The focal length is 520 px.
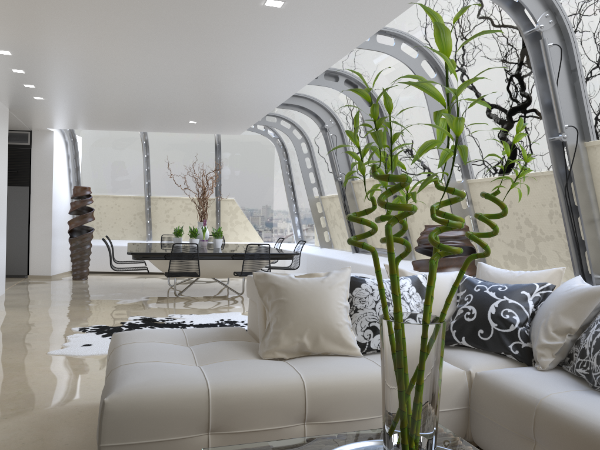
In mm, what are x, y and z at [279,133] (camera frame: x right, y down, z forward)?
(-443, -1943, 11049)

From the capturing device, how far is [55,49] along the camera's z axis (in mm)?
5239

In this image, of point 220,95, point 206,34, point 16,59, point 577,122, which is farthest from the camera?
point 220,95

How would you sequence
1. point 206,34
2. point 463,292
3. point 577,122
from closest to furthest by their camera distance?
1. point 463,292
2. point 577,122
3. point 206,34

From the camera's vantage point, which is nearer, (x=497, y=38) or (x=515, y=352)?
(x=515, y=352)

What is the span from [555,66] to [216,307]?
510cm

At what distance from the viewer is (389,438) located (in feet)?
5.14

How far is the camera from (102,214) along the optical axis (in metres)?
11.6

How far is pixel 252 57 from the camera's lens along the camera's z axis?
211 inches

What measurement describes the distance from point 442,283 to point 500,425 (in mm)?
1058

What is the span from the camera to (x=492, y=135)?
528 centimetres

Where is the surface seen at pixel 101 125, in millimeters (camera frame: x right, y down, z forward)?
(-3594, -1810, 9444)

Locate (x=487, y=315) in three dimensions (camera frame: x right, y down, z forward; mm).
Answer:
(1100, 527, 3052)

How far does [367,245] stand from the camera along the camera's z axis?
5.35 feet

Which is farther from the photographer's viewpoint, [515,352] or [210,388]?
[515,352]

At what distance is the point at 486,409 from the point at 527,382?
26 cm

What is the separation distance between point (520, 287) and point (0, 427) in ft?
10.3

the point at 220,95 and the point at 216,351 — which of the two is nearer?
the point at 216,351

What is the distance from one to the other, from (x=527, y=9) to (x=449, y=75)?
1.56m

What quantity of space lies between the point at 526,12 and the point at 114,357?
4096 millimetres

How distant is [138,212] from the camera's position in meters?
11.7

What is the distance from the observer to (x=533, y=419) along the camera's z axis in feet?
7.69

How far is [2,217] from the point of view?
26.2 ft
